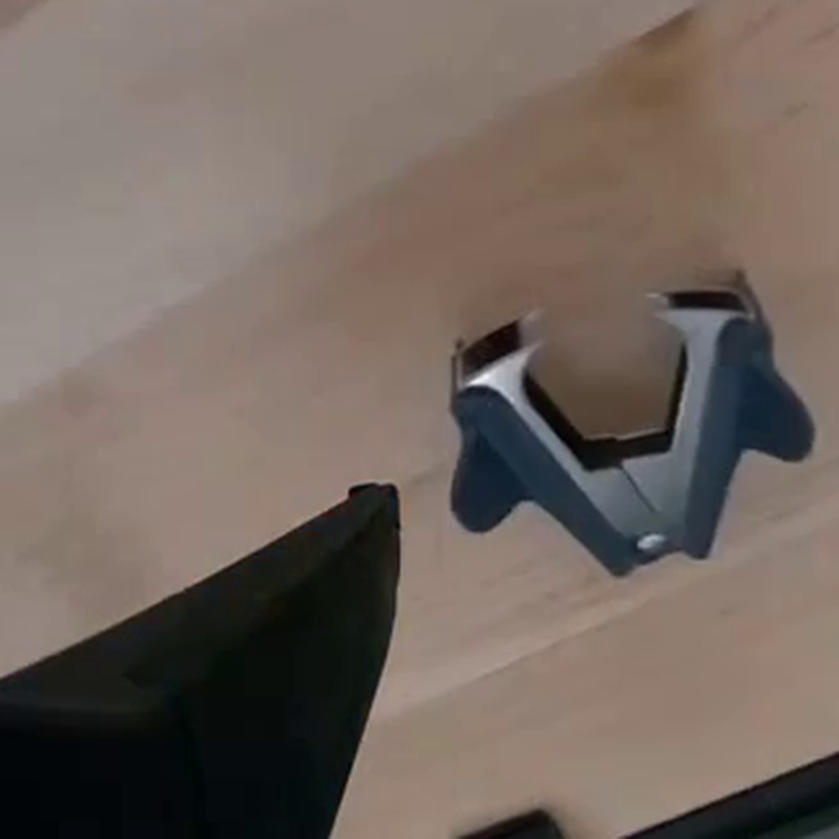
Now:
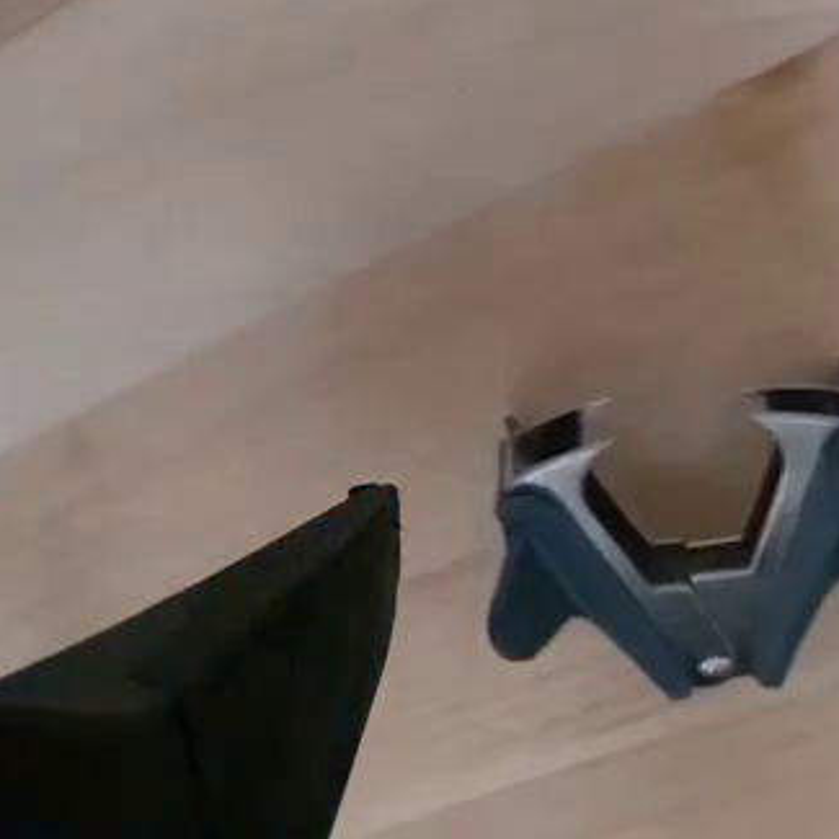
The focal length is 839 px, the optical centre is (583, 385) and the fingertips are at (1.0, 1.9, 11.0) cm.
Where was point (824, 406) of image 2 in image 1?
[717, 302]
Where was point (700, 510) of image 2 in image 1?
[625, 404]
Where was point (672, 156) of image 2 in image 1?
[580, 105]
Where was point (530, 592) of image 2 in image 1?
[485, 475]
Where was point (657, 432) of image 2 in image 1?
[583, 339]
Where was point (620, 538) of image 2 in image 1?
[560, 432]
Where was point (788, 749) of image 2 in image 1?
[720, 620]
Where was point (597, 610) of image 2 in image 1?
[545, 496]
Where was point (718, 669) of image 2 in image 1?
[654, 546]
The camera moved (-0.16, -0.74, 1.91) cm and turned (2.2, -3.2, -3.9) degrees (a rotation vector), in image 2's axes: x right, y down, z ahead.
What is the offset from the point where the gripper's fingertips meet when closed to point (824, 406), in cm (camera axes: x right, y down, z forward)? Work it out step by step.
Match in image 1: (717, 302)
Lens distortion: small
Corrected for the turn = (717, 302) rotated by (-2.2, 3.2, 3.9) degrees = (769, 345)
Disparity in y = 345 - 406 = -61 px
Pixels from centre = 345 - 385 = -40 px
Depth = (focal length * move down - pixels from centre * move ahead) / disparity = (839 * (-0.74) - (-40) * 1.91) / (-61) = (-620.86 - (-76.4)) / (-61) = -544.46 / (-61) = 8.9 cm
Right of the camera = (x - centre x) * depth / focal length = (824 - 583) * 8.9 / 839 = 2.6 cm
Down from the camera = (y - centre y) * depth / focal length = (406 - 385) * 8.9 / 839 = 0.2 cm
From the fingertips = (right, down, depth) - fingertips = (2.6, 0.2, 8.9) - (1.0, 1.9, 11.0) = (1.6, -1.7, -2.1) cm
Between the fingers? no
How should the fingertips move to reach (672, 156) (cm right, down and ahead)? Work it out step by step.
Match in image 1: (580, 105)
Lens distortion: small
Corrected for the turn = (580, 105) rotated by (-2.2, 3.2, 3.9) degrees = (644, 142)
Disparity in x = 644 - 672 = -28 px
Pixels from centre = 644 - 583 = 61 px
Depth = (focal length * move right - pixels from centre * move ahead) / disparity = (839 * (-0.16) - 61 * 1.91) / (-28) = (-134.24 - 116.51) / (-28) = -250.75 / (-28) = 9.0 cm
Right of the camera = (x - centre x) * depth / focal length = (672 - 583) * 9.0 / 839 = 1.0 cm
Down from the camera = (y - centre y) * depth / focal length = (156 - 385) * 9.0 / 839 = -2.5 cm
From the fingertips = (right, down, depth) - fingertips = (1.0, -2.5, 9.0) - (1.0, 1.9, 11.0) = (0.0, -4.4, -2.0) cm
Between the fingers? no
